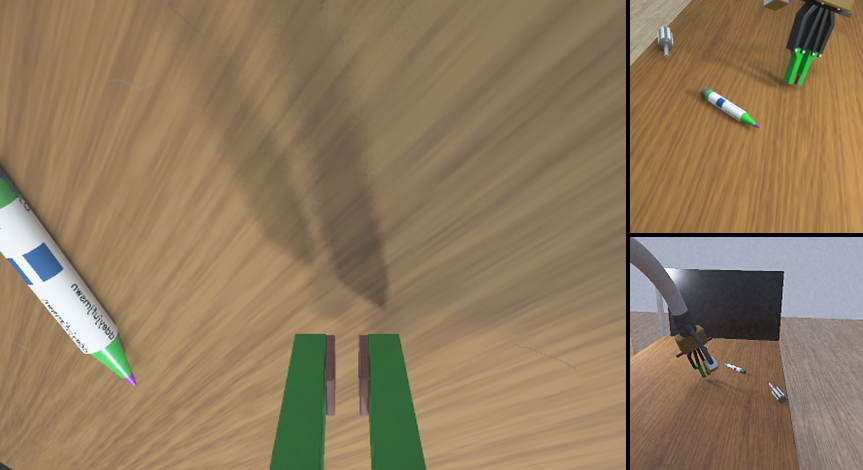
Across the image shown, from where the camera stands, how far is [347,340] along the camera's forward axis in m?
0.152

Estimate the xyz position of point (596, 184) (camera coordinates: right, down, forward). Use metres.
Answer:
(0.056, -0.010, 0.092)

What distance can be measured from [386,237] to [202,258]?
0.065m

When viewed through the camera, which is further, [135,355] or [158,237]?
[135,355]

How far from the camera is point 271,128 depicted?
0.378 ft

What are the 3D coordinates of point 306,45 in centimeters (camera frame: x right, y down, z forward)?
(-0.1, -3.9, 10.0)

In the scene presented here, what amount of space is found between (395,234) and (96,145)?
90 millimetres

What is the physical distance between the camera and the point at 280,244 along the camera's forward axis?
13.8 centimetres

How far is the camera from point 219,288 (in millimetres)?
162

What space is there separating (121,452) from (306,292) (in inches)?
9.29

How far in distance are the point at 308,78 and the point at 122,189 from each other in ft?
0.251

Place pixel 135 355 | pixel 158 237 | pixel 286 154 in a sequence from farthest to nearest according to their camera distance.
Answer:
pixel 135 355 → pixel 158 237 → pixel 286 154

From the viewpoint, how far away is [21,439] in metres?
0.382

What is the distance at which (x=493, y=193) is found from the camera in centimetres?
10.2

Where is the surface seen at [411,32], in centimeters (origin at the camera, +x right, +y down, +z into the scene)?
(1.8, -3.8, 9.0)

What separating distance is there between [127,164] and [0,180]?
0.174 ft

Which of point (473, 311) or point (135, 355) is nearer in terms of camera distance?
point (473, 311)

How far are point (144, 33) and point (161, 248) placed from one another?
0.231ft

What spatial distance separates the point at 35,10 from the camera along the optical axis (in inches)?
4.80

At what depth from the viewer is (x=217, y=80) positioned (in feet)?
0.371

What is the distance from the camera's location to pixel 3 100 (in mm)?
147

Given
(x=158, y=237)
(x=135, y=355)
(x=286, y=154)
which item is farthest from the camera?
(x=135, y=355)
